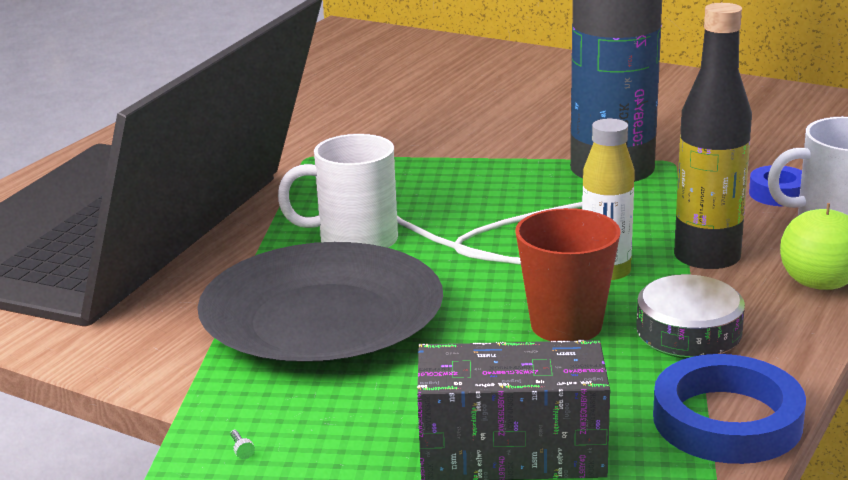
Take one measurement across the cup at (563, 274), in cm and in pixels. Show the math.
Real size ≈ 7.0 cm
Endpoints: (523, 274), (611, 274)
Apparent size = 611 - 523 = 88 px
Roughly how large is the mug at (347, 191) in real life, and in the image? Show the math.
Real size ≈ 10.7 cm
Endpoints: (279, 191), (395, 191)
Apparent size = 395 - 279 = 116 px
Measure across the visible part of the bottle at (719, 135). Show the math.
Real size ≈ 5.8 cm
Endpoints: (680, 133), (749, 137)
Apparent size = sqrt((749 - 680)^2 + (137 - 133)^2) = 69 px
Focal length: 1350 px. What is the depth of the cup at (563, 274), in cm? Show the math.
Depth = focal length * real size / apparent size = 1350 * 7.0 / 88 = 107.4 cm
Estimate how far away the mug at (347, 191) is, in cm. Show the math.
Depth = focal length * real size / apparent size = 1350 * 10.7 / 116 = 124.5 cm
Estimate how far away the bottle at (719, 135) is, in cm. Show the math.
Depth = focal length * real size / apparent size = 1350 * 5.8 / 69 = 113.5 cm
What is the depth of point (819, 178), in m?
1.247
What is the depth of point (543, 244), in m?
1.125
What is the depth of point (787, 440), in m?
0.949
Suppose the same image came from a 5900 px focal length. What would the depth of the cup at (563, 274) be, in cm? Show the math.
Depth = focal length * real size / apparent size = 5900 * 7.0 / 88 = 469.3 cm
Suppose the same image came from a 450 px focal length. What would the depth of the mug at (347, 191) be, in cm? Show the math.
Depth = focal length * real size / apparent size = 450 * 10.7 / 116 = 41.5 cm
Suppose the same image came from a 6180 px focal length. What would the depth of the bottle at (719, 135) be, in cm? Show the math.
Depth = focal length * real size / apparent size = 6180 * 5.8 / 69 = 519.5 cm
